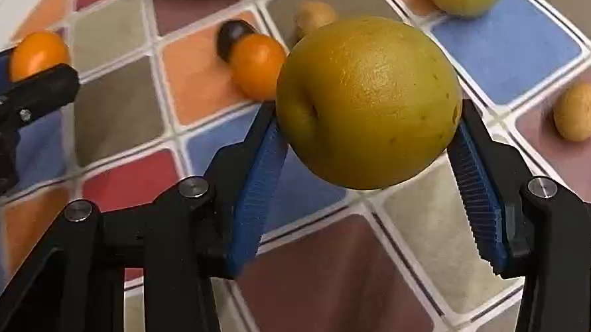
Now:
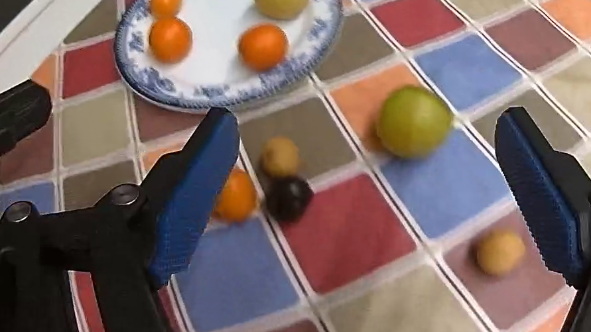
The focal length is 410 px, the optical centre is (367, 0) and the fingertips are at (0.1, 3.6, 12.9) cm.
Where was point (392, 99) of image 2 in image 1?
out of view
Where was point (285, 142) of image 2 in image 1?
[321, 6]
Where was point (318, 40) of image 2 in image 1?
out of view
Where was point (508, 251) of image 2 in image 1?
out of view
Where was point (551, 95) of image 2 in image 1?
out of view
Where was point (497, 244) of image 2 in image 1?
[578, 105]
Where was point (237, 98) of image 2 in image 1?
out of view
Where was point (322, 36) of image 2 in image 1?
out of view
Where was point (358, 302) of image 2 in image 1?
[418, 188]
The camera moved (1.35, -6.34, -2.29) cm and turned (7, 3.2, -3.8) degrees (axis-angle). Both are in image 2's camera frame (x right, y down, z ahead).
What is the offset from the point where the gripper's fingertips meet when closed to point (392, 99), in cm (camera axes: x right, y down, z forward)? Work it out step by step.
In image 1: out of view, so can't triangulate
Estimated depth ≈ 25.5 cm
Right of the camera = (x - centre x) · depth / focal length = (392 - 367) · 25.5 / 410 = 1.6 cm
Down from the camera = (y - centre y) · depth / focal length = (99 - 0) · 25.5 / 410 = 6.2 cm
Offset = (right, down, depth) - fingertips = (1.6, 6.2, 25.5) - (0.1, 3.6, 12.9) = (1.5, 2.6, 12.6) cm
Between the fingers? no
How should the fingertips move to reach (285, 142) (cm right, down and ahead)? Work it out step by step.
In image 1: (321, 6)
Lens distortion: too large to triangulate
Estimated depth ≈ 24.9 cm
Right of the camera ≈ -5.2 cm
Down from the camera ≈ 9.2 cm
Offset = (right, down, depth) - fingertips = (-5.2, 9.2, 24.9) - (0.1, 3.6, 12.9) = (-5.3, 5.6, 12.0) cm
Between the fingers? no
